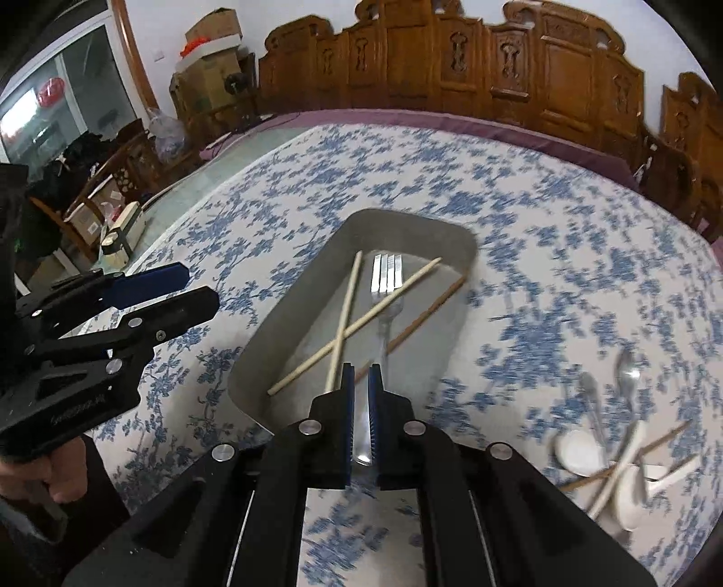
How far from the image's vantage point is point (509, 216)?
302 mm

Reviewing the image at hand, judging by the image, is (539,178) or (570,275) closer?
(570,275)

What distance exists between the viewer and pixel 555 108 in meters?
0.665

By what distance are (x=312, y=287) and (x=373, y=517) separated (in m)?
0.186

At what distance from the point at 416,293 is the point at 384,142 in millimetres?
406

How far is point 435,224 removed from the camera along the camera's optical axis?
23.3 cm

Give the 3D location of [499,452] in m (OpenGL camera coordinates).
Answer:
(0.040, -0.042, -0.065)

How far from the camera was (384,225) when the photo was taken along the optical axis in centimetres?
26.3

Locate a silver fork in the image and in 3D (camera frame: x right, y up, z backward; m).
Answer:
(387,275), at (0.025, 0.027, -0.253)

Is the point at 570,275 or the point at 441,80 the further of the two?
the point at 441,80

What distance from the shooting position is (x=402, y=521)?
14.1 cm

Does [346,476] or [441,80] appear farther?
[441,80]

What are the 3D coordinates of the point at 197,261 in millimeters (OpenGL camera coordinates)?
(-237, 63, -352)

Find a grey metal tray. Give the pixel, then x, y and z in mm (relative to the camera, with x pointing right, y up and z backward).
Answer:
(294, 289), at (-51, 12, -212)

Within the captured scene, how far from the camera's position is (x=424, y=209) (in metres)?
0.331

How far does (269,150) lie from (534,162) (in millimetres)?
593

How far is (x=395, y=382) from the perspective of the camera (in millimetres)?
204

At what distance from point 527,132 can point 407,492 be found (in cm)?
113.2

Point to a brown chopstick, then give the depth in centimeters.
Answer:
(429, 309), 23.5 centimeters

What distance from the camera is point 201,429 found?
200mm
